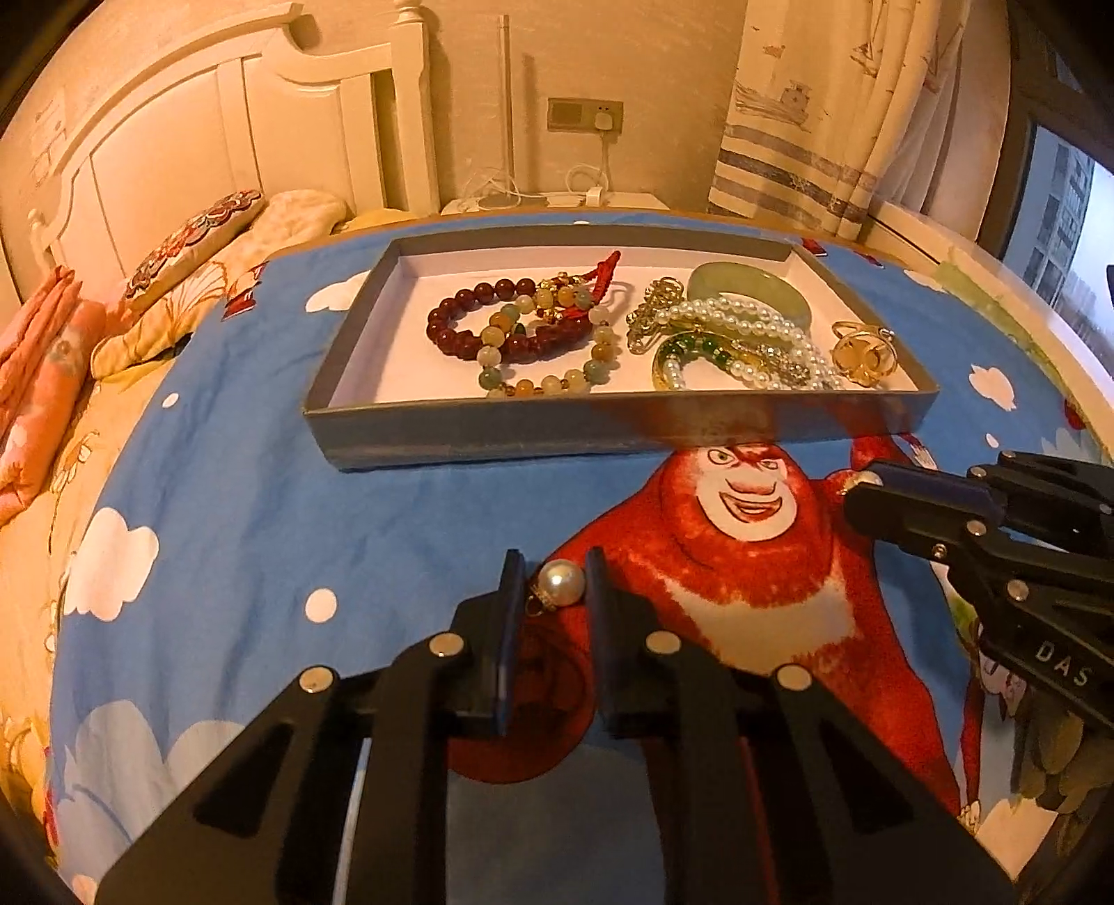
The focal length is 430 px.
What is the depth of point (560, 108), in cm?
74.0
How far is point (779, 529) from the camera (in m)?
0.139
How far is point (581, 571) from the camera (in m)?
0.123
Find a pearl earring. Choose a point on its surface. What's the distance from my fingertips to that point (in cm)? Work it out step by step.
Where the fingertips would meet: pixel (554, 570), depth: about 13.1 cm
Pearl earring: pixel (561, 583), depth: about 11.9 cm
Ahead = object depth - fingertip depth = 11.9 - 13.1 = -1.2 cm
Right of the fingertips: about 0.2 cm
Down from the fingertips: about 0.1 cm
Straight-line distance = sqrt(ahead^2 + right^2 + down^2) = sqrt((-1.2)^2 + 0.2^2 + 0.1^2) = 1.2 cm
